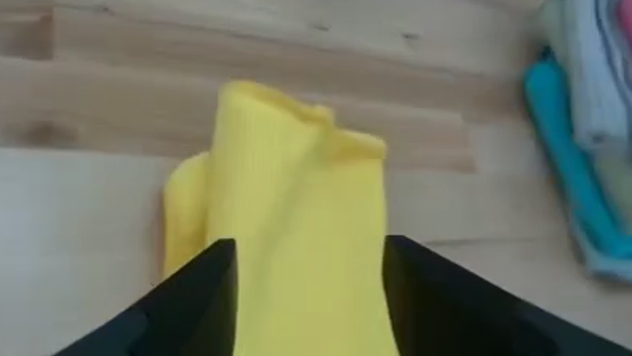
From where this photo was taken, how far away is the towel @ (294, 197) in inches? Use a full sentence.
The towel @ (294, 197) is at a depth of 8.7 inches.
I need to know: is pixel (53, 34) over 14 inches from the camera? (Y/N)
N
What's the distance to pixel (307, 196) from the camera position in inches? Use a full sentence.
From the viewpoint of this photo, pixel (307, 196) is 8.9 inches away.
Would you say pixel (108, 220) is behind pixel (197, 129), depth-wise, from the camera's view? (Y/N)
N
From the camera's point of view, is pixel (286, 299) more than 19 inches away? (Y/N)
N
